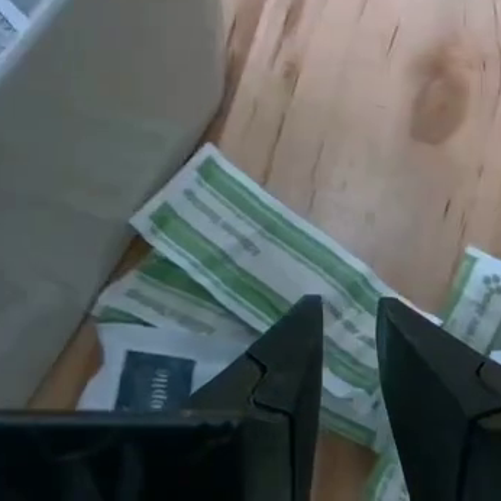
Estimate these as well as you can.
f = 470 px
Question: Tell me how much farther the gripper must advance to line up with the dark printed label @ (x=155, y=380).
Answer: 0.3 in.

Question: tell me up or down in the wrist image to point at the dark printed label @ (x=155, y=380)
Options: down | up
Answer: down

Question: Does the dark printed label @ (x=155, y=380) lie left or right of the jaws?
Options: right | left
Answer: left

